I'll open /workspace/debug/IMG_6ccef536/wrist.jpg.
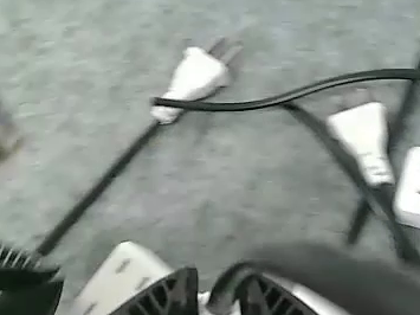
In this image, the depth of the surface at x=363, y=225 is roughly 8.9in.
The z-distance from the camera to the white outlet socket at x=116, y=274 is 8.7in.
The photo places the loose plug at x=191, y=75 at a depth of 10.6in.
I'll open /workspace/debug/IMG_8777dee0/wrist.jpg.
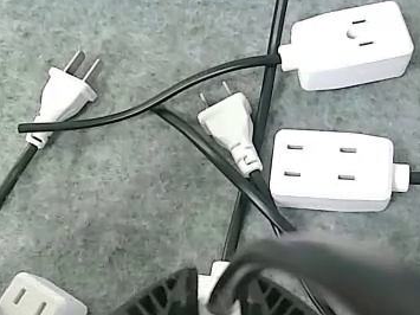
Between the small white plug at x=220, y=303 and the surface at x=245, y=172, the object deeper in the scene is the surface at x=245, y=172.
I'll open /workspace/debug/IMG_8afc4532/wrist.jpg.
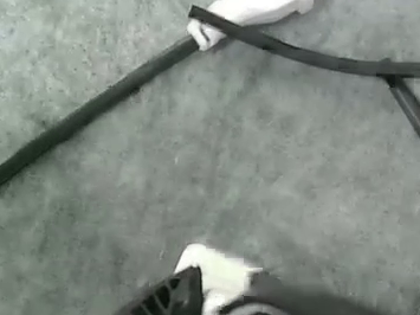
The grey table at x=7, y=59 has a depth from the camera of 7.1in.
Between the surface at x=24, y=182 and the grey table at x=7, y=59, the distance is 1.6in.
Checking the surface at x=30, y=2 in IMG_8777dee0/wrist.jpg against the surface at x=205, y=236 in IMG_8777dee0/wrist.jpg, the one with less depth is the surface at x=205, y=236 in IMG_8777dee0/wrist.jpg.
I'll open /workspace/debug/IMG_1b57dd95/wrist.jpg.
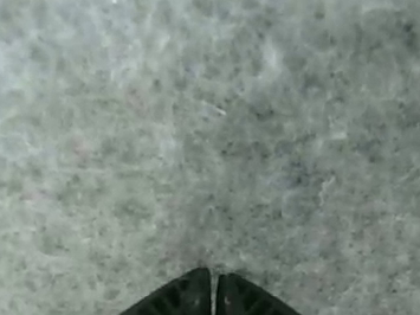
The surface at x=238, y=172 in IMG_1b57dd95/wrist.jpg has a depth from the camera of 4.7in.
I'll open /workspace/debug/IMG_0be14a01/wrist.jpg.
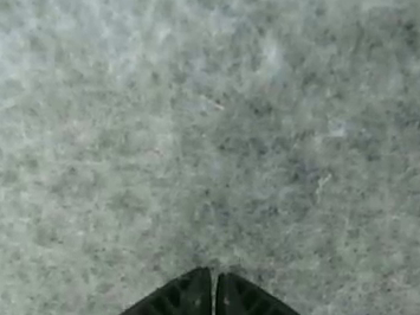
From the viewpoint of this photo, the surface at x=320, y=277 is 4.9in away.
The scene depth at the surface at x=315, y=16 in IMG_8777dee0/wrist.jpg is 10.7in.
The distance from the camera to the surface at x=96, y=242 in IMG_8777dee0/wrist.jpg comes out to 9.7in.
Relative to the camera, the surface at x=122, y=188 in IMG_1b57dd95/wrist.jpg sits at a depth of 4.8in.
